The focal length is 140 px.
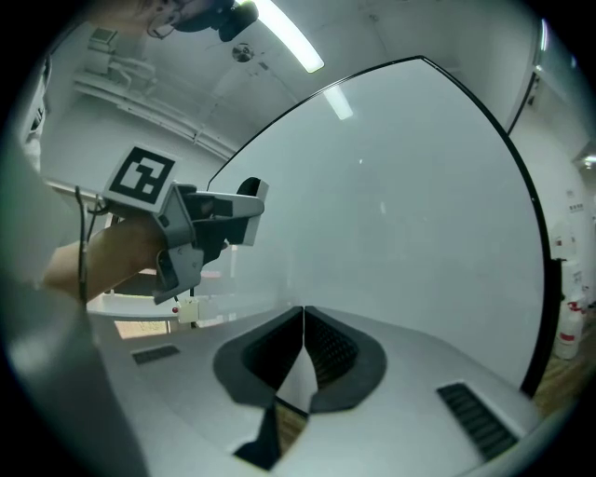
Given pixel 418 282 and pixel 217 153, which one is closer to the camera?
pixel 418 282

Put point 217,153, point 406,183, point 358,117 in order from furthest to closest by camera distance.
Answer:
1. point 217,153
2. point 358,117
3. point 406,183

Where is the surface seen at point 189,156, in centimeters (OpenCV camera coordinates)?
(-160.4, -114.0, 153.1)

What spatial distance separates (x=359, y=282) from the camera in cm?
19.1

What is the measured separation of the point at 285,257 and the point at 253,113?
256.8cm

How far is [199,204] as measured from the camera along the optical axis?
13.6 centimetres

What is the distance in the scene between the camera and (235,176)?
52.7cm

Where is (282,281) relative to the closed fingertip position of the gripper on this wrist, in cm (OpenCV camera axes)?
(-3.2, 3.9, 16.9)

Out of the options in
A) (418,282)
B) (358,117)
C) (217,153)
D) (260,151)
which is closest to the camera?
(418,282)

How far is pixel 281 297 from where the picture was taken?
0.27m

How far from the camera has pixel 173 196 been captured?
0.342ft

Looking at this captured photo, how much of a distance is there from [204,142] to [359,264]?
226.8cm

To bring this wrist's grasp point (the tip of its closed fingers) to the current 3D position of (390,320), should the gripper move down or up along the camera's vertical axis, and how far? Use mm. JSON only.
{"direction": "down", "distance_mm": 60}

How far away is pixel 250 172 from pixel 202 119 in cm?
237.1

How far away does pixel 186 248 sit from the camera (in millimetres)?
126

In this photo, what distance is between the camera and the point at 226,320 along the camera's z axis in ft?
1.27

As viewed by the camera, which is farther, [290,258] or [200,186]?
[200,186]

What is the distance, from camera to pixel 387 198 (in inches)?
7.34

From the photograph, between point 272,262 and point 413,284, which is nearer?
point 413,284

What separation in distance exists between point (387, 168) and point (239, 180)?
1.606ft

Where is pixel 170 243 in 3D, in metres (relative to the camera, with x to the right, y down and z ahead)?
(-0.127, 0.007, 0.107)

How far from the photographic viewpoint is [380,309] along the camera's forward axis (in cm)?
16.6

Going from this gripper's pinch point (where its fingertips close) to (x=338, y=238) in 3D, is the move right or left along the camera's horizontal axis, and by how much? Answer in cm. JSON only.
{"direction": "right", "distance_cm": 6.7}

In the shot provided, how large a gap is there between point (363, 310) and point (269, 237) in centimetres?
24.2

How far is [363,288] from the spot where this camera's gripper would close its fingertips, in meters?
0.13

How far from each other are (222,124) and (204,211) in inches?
104.94

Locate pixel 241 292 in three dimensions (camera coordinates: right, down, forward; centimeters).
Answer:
(-16.5, 15.3, 35.5)
